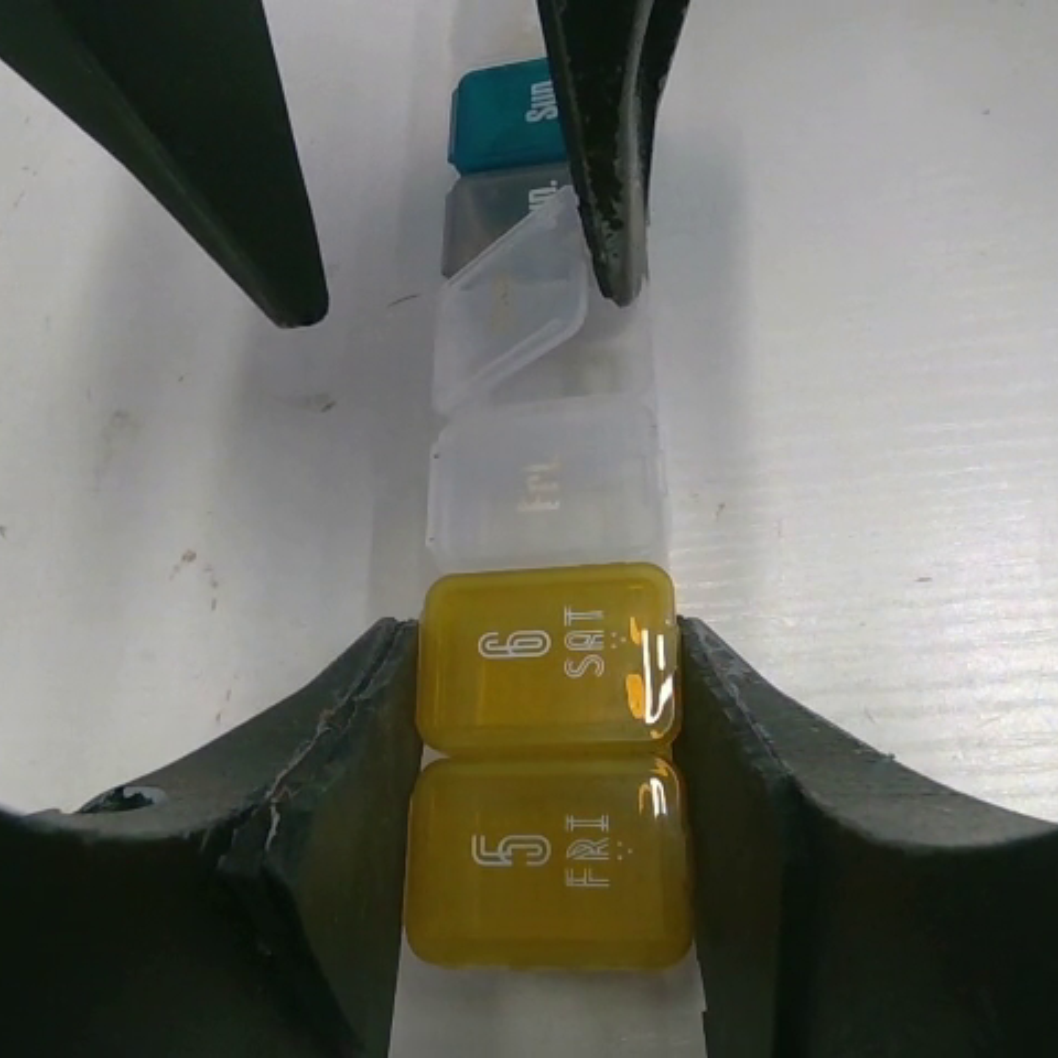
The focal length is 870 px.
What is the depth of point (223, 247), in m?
0.13
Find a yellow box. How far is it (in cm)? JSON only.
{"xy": [541, 860], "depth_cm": 12.0}
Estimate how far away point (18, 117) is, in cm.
24.0
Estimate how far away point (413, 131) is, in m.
0.21
